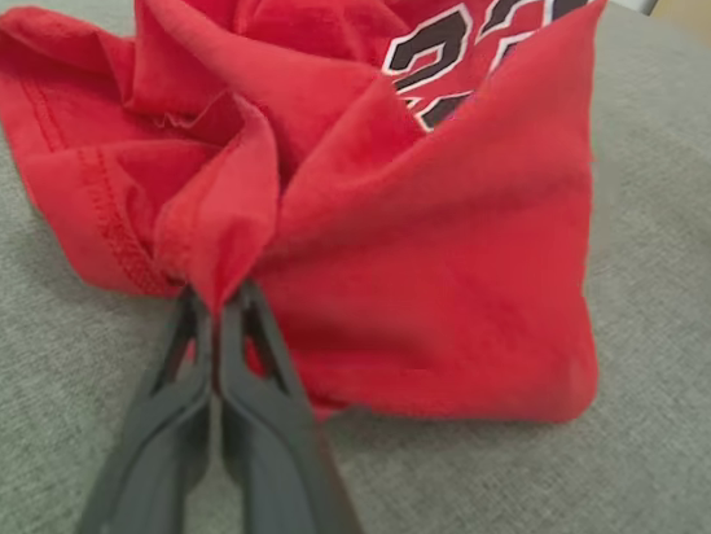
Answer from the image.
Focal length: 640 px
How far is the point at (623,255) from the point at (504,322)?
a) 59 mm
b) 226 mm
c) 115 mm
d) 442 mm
c

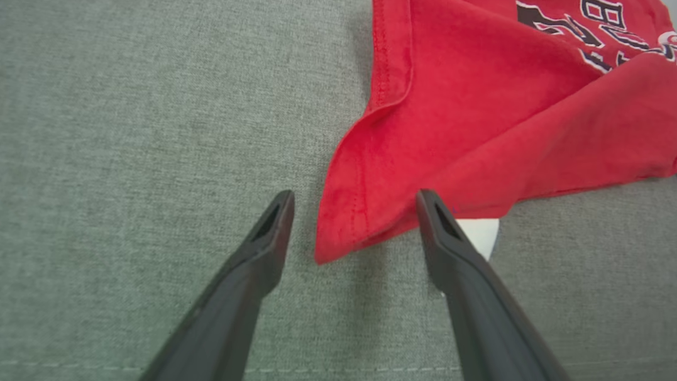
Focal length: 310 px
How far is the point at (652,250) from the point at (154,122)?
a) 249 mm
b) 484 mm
a

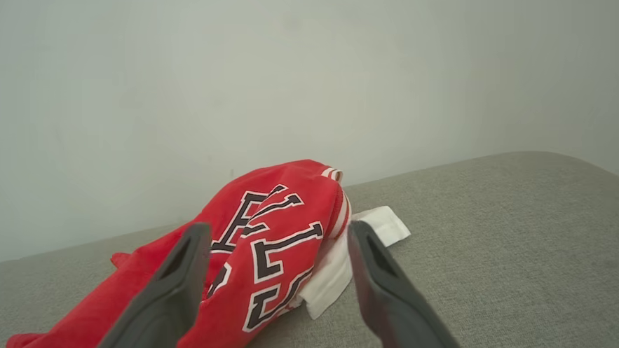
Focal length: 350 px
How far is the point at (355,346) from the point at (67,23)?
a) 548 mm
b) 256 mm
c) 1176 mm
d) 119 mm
a

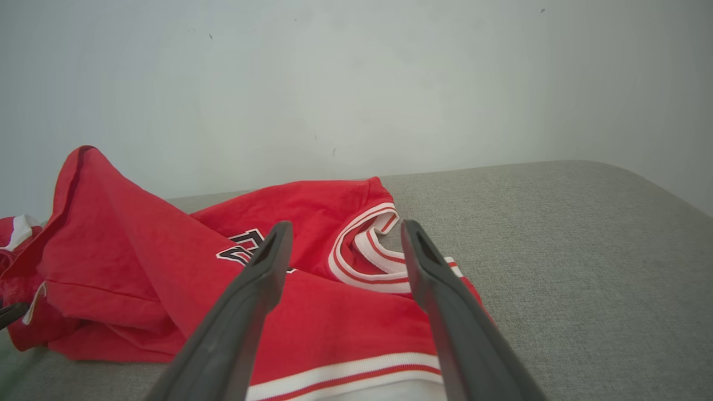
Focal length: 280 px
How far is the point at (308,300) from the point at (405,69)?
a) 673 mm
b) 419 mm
b

